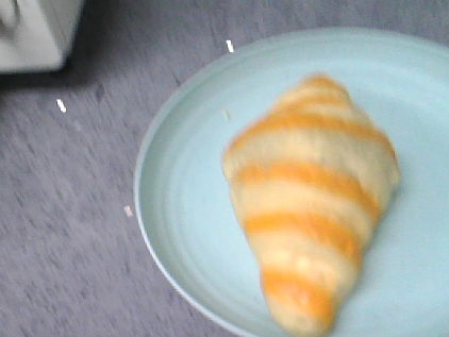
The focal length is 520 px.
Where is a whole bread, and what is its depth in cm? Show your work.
Pixel: (312, 201)
Endpoints: (244, 232), (400, 177)
Apparent size = sqrt((400 - 244)^2 + (232 - 177)^2) = 165 px
Physical size ≈ 7.8 cm
Distance from the camera = focal length * physical size / apparent size = 520 * 7.8 / 165 = 24.6 cm
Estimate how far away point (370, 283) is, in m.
0.25
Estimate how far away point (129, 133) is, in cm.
33.0
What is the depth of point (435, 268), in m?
0.25
